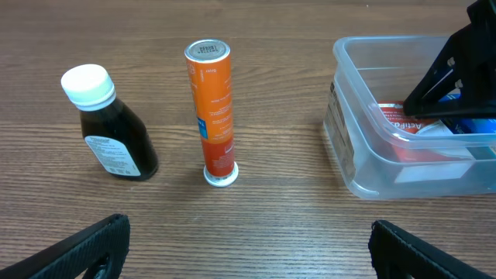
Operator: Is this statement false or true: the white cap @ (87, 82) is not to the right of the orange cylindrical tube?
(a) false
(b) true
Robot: b
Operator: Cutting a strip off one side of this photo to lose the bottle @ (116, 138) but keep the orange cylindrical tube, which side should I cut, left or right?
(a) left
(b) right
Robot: a
